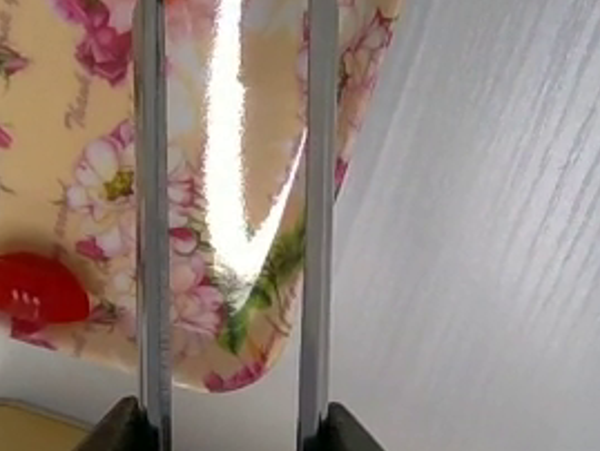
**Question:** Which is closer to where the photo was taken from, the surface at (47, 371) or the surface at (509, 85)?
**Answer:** That would be the surface at (509, 85).

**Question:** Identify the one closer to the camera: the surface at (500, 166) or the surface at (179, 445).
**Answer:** It's the surface at (500, 166).

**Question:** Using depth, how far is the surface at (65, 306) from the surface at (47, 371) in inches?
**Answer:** The distance is about 1.5 inches.

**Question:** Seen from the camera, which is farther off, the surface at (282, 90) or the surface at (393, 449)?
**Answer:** I think the surface at (393, 449).

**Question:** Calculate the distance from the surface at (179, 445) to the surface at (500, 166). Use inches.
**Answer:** roughly 5.3 inches

